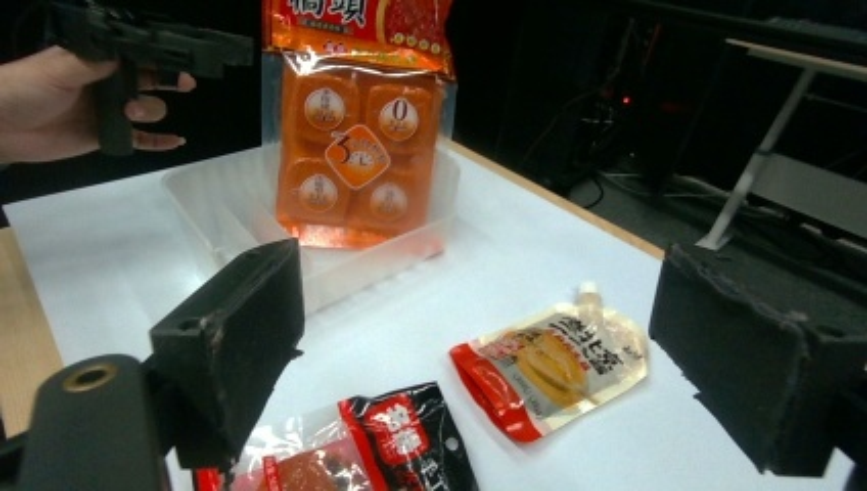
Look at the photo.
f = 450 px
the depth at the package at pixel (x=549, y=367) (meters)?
Approximately 0.330 m
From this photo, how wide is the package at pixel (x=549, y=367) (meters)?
Approximately 0.088 m
